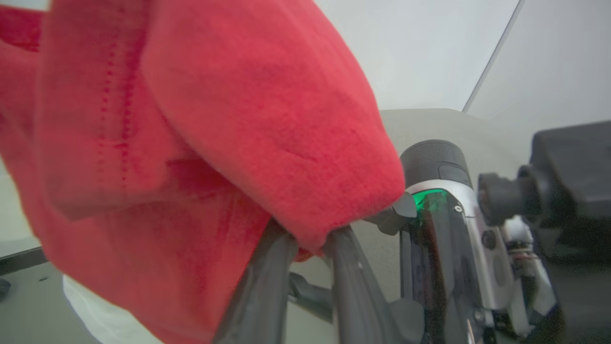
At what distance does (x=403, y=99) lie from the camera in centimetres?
97.1

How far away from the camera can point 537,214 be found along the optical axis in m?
0.073

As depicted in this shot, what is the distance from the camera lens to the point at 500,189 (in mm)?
80

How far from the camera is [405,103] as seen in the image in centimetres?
99.2
